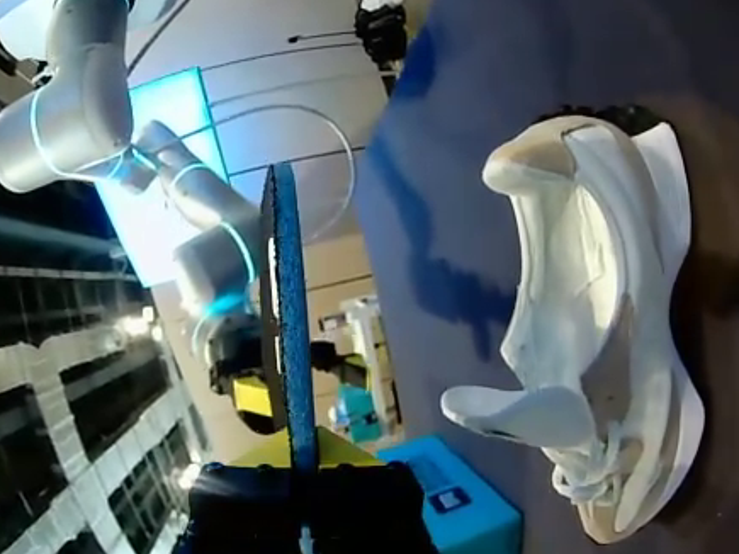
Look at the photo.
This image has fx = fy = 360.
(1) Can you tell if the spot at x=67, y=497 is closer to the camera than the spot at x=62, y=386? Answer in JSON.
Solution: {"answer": true}
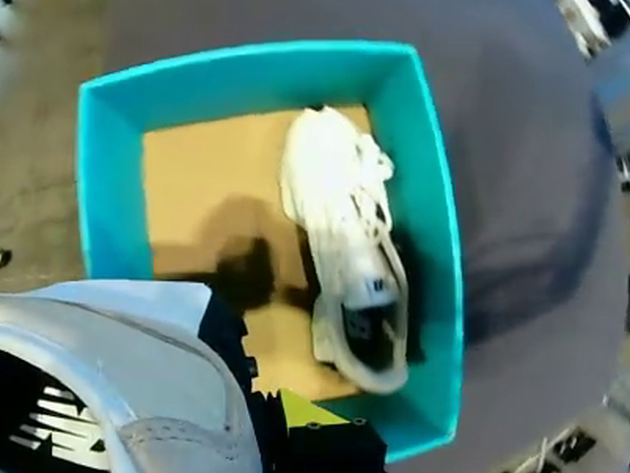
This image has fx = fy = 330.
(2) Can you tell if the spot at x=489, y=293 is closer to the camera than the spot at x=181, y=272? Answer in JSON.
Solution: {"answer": false}
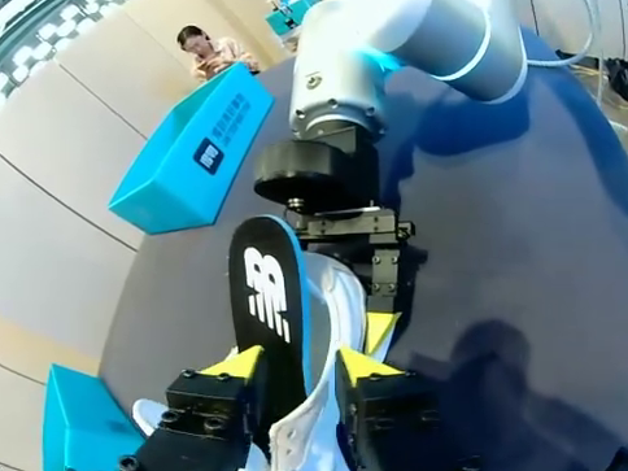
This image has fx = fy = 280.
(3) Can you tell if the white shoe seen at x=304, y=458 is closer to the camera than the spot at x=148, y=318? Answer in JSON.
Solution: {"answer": true}
